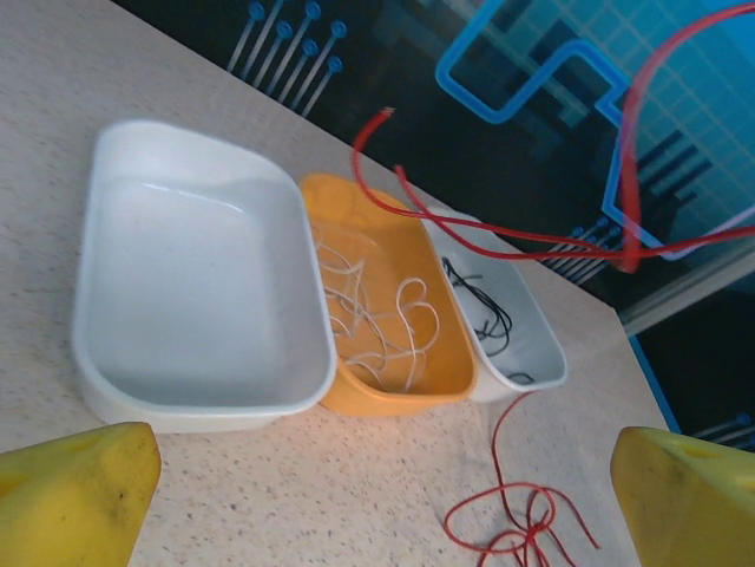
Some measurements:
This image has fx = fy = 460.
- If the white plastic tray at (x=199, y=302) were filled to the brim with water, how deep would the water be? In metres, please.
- Roughly 0.064 m.
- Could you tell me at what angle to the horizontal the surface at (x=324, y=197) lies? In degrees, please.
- Roughly 83 deg.
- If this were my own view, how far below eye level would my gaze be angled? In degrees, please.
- Roughly 37 deg.
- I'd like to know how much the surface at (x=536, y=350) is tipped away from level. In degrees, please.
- Roughly 79 deg.
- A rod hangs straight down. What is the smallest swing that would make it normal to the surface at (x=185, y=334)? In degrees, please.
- Roughly 2 deg.
